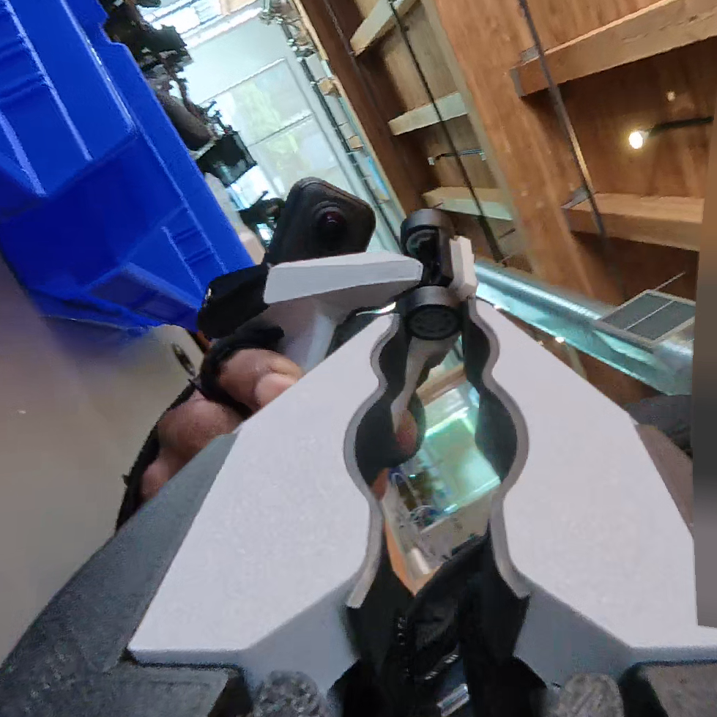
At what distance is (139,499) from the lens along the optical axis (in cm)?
24.1

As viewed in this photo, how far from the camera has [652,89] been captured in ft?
12.05

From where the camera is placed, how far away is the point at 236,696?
63 millimetres

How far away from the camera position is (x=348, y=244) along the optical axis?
0.30 m

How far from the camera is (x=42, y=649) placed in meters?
0.07

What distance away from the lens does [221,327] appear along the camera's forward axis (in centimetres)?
23.1

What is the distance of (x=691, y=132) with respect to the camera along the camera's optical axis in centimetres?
354.1

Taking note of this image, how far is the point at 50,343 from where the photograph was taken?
0.36 metres

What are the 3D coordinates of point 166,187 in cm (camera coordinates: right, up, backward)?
(-10.1, 9.3, -34.8)

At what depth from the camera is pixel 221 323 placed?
9.01 inches
